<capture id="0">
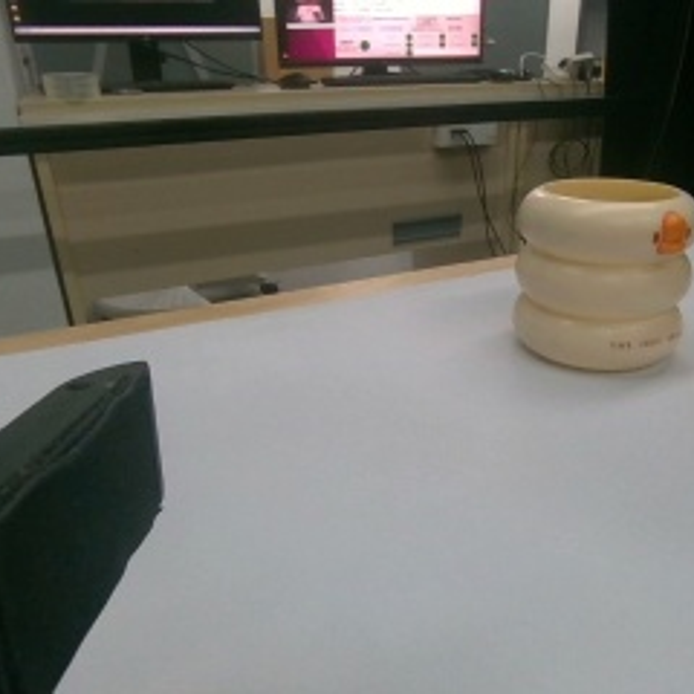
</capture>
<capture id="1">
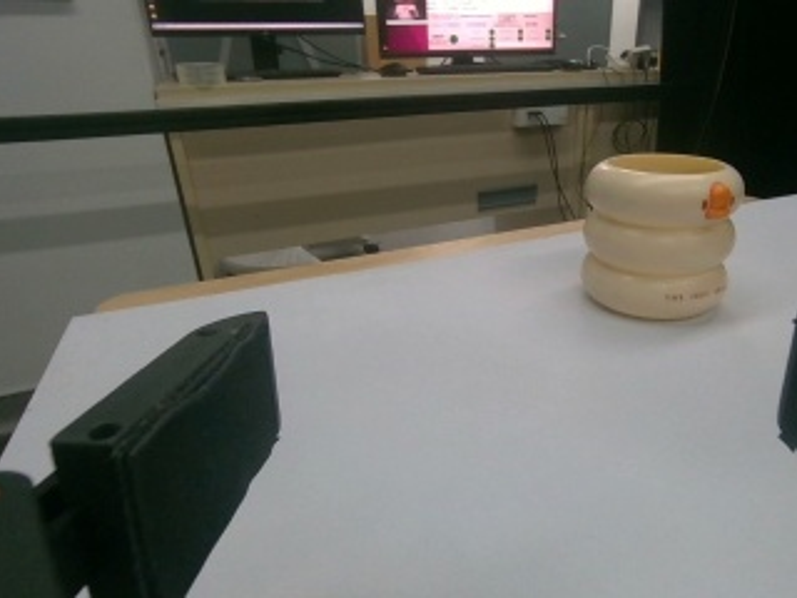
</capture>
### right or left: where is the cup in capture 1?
right

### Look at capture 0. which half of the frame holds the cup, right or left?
right

